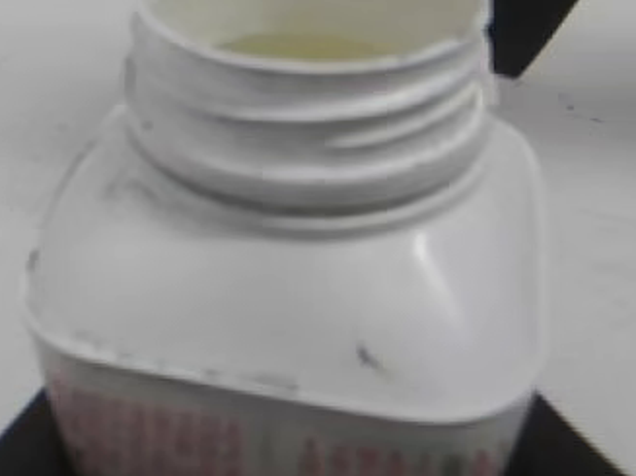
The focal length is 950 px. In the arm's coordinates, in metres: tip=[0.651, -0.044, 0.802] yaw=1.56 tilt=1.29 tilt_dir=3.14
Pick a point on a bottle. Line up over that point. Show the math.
Bottle: at (282, 280)
Going straight down, the gripper lands at: (284, 448)
Error right in the picture ≈ 0.000 m
Error up in the picture ≈ -0.009 m (measured in the arm's xy plane; from this camera angle, the point appears above the landing spot)
Picture right, in the arm's axes = (cos(yaw), sin(yaw)) = (cos(1.56), sin(1.56)) = (0.011, 1.000)
Picture up, in the arm's axes = (-sin(yaw), cos(yaw)) = (-1.000, 0.011)
Move = error right × picture right + error up × picture up = 0.000 × (0.011, 1.000) + (-0.009) × (-1.000, 0.011) = (0.009, 0.000) m
Goal = tip + move = (0.651, -0.044) + (0.009, 0.000) = (0.660, -0.044) m
Length of the move = √(0.009² + 0.000²) = 0.009 m
Lined up to begin with (within 0.02 m)? 0.009 < 0.02, so yes
